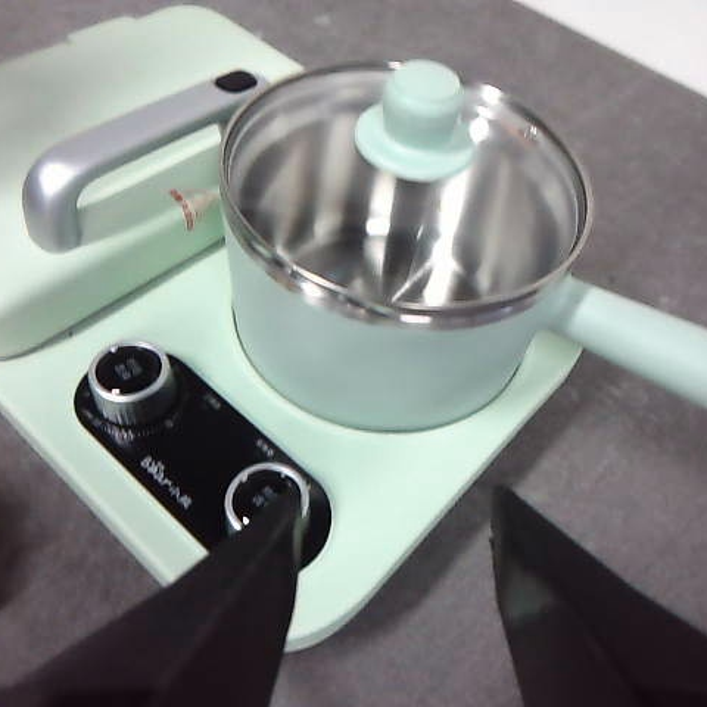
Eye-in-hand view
Prompt: Which way should the camera turn, left or right, for the steel handle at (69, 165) to leave the frame before whatever is at the centre of the current view does?
Response: right

Prompt: Which side should I shove the steel handle from, right or left, so it slides out of the frame across the closer side edge?
Response: right

